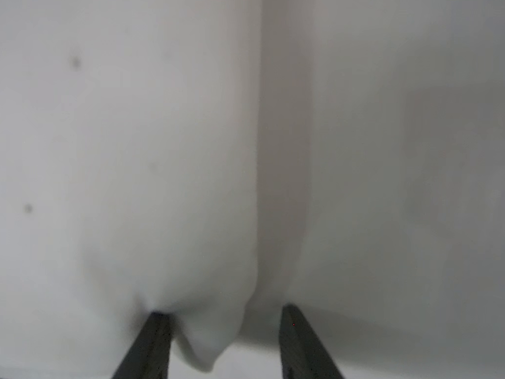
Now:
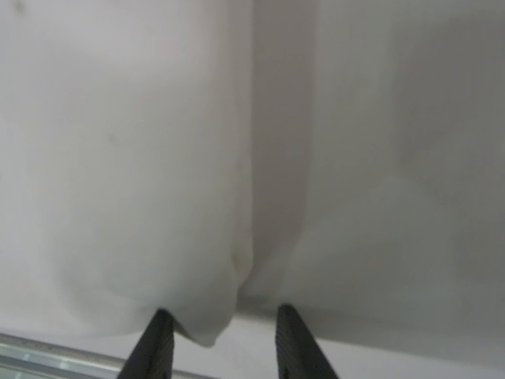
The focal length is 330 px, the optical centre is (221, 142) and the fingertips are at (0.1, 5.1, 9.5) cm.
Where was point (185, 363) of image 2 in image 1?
out of view
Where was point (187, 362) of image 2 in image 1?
out of view
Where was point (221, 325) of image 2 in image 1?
[221, 347]
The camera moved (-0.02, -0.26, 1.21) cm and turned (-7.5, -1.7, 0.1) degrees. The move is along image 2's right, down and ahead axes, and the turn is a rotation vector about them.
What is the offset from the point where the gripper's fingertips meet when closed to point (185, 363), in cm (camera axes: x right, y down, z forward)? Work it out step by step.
Same point in image 1: out of view, so can't triangulate
Depth by eye ≈ 11.7 cm
Right of the camera ≈ -1.3 cm
Down from the camera ≈ 7.3 cm
Offset = (right, down, depth) − fingertips = (-1.3, 7.3, 11.7) − (0.1, 5.1, 9.5) = (-1.4, 2.2, 2.2) cm
Between the fingers? no
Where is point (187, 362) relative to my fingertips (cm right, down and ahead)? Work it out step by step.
Same point in image 1: out of view, so can't triangulate
Depth by eye ≈ 11.7 cm
Right of the camera ≈ -1.2 cm
Down from the camera ≈ 7.3 cm
Offset = (right, down, depth) − fingertips = (-1.2, 7.3, 11.7) − (0.1, 5.1, 9.5) = (-1.3, 2.2, 2.2) cm
Between the fingers? no
